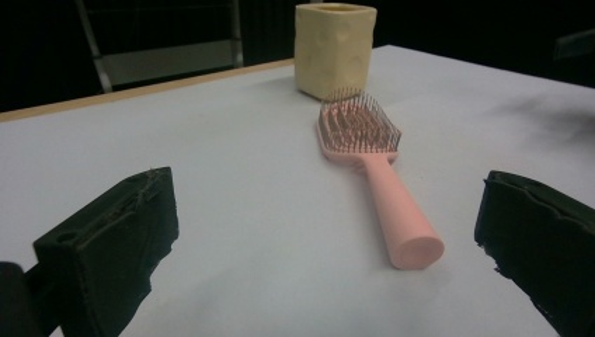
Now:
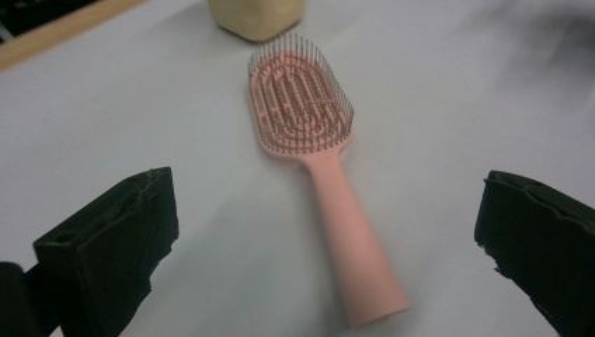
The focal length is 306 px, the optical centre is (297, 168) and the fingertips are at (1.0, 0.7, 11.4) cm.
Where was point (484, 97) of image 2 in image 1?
[512, 151]
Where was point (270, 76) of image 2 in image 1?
[336, 114]
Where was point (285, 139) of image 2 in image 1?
[344, 146]
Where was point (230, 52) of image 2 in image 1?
[305, 105]
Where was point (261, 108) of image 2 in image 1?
[326, 129]
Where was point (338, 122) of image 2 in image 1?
[388, 142]
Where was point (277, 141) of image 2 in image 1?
[337, 147]
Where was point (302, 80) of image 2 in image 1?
[361, 116]
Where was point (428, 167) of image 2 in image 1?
[463, 185]
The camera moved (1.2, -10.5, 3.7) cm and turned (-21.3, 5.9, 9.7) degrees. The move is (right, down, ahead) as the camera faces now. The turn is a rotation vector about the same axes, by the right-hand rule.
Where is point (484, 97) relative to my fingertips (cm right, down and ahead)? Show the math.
Match in image 1: (512, 151)
Lens distortion: small
Without the rotation = (512, 151) rotated by (21.3, -5.9, -9.7) degrees = (473, -3)
Shift in y = -3 - 97 = -100 px
Pixels from centre = -3 - 168 = -171 px
Depth = (focal length * move down - pixels from centre * move ahead) / shift = (306 * (-10.5) - (-171) * 3.7) / (-100) = (-3213 - (-632.7)) / (-100) = -2580.3 / (-100) = 25.8 cm
Right of the camera ~ 16.0 cm
Down from the camera ~ -6.1 cm
Offset = (right, down, depth) - fingertips = (16.0, -6.1, 25.8) - (1.0, 0.7, 11.4) = (15.0, -6.8, 14.4) cm
Would the fingertips close on that exact spot? no
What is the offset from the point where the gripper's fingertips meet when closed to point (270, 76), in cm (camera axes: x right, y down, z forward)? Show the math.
Match in image 1: (336, 114)
Lens distortion: small
Without the rotation = (336, 114) rotated by (21.3, -5.9, -9.7) degrees = (286, -21)
Shift in y = -21 - 76 = -97 px
Pixels from centre = -21 - 168 = -189 px
Depth = (focal length * move down - pixels from centre * move ahead) / shift = (306 * (-10.5) - (-189) * 3.7) / (-97) = (-3213 - (-699.3)) / (-97) = -2513.7 / (-97) = 25.9 cm
Right of the camera = (x - centre x) * depth / focal length = (270 - 297) * 25.9 / 306 = -2.3 cm
Down from the camera = (y - centre y) * depth / focal length = (76 - 168) * 25.9 / 306 = -7.8 cm
Offset = (right, down, depth) - fingertips = (-2.3, -7.8, 25.9) - (1.0, 0.7, 11.4) = (-3.3, -8.5, 14.5) cm
Would the fingertips close on that exact spot? no
